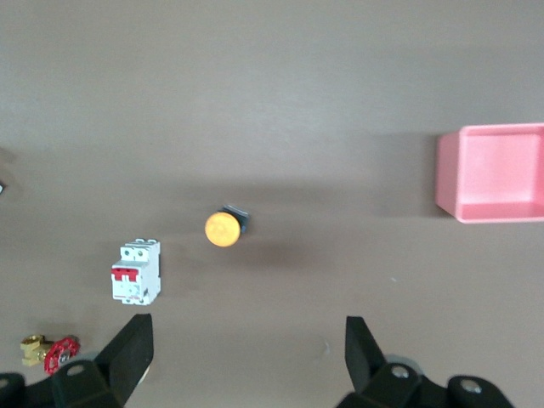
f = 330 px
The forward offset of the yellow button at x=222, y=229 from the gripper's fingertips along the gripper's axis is 209 mm.
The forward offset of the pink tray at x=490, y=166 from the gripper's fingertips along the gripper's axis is 274 mm.
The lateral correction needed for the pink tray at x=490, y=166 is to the right.
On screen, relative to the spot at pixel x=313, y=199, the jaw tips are lower.
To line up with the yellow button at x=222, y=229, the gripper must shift left.
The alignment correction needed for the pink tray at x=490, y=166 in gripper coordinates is 298 mm to the right and 80 mm up.
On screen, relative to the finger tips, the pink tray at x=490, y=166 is higher.
